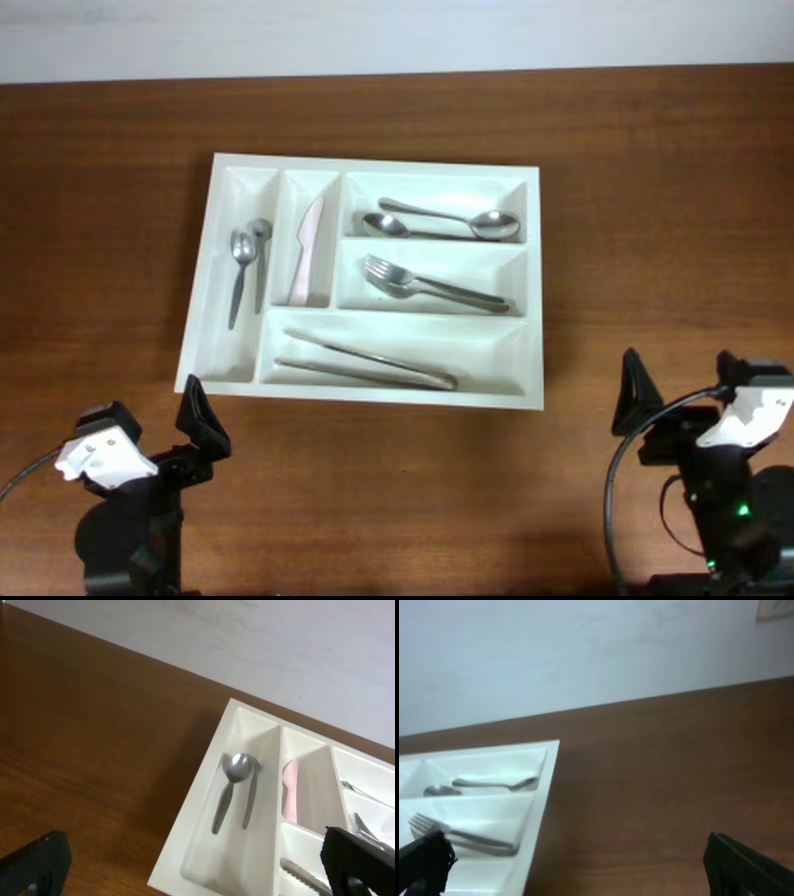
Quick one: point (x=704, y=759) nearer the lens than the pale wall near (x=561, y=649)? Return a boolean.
true

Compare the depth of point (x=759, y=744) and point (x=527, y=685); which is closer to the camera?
Point (x=759, y=744), I think.

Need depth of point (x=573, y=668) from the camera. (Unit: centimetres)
Somewhere near 59.7 cm.

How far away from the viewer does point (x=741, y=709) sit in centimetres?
About 55.6 cm.

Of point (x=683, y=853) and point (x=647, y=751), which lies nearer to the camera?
Point (x=683, y=853) is nearer the lens.

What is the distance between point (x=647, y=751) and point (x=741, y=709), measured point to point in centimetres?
Straight line: 22.2 cm.

